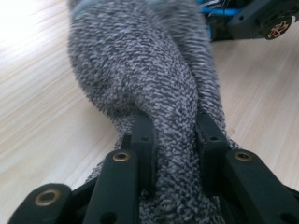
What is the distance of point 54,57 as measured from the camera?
0.597ft

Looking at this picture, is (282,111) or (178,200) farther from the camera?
(282,111)

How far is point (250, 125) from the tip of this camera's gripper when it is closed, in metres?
0.105

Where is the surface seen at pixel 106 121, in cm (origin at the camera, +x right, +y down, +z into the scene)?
(-3.3, 0.8, 16.0)

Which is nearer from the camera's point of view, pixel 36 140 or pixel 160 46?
pixel 160 46

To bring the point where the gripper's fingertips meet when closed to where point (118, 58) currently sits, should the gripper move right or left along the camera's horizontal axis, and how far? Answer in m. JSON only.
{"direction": "left", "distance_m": 0.025}

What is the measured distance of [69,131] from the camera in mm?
152

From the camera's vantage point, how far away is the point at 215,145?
7.1 cm

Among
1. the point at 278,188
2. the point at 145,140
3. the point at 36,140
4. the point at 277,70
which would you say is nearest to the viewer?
the point at 278,188

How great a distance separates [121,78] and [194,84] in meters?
0.033

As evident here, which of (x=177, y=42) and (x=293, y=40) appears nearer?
(x=177, y=42)

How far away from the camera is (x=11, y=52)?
177mm

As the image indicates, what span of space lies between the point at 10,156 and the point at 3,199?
2.7 centimetres

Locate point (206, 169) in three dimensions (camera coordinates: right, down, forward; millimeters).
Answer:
(20, 21, 73)

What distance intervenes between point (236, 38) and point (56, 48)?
15.7cm

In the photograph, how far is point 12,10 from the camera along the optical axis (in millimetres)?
202

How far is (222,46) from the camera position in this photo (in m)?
0.227

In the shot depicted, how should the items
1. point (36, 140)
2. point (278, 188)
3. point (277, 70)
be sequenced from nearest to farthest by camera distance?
point (278, 188) < point (36, 140) < point (277, 70)

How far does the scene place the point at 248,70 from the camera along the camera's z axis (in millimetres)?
215

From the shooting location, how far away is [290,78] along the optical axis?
21.9cm

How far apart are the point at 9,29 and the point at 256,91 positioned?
245 mm

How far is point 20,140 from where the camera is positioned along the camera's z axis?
14.2 cm

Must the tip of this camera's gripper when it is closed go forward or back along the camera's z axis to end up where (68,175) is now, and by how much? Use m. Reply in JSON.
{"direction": "forward", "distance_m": 0.023}

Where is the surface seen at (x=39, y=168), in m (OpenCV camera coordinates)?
(-0.074, 0.038, 0.136)

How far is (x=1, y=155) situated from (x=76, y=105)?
60 mm

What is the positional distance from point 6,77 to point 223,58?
0.675 ft

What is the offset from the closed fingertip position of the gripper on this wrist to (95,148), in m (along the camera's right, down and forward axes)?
(-0.050, 0.019, 0.035)
